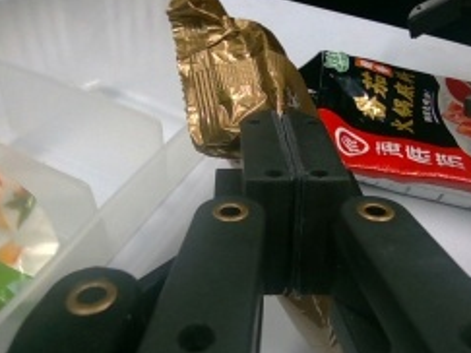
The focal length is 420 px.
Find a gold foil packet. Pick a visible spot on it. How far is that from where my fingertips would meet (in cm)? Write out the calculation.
Where the fingertips would meet: pixel (270, 141), depth ~ 10.8 cm
Gold foil packet: pixel (241, 78), depth ~ 13.3 cm
Ahead = object depth - fingertip depth = 13.3 - 10.8 = 2.5 cm
Right of the fingertips ~ -0.8 cm
Down from the fingertips ~ -2.1 cm
Straight-line distance = sqrt(ahead**2 + right**2 + down**2) = sqrt(2.5**2 + (-0.8)**2 + (-2.1)**2) = 3.4 cm
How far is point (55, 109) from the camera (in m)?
0.265
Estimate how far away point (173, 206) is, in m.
0.271
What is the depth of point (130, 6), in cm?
30.3
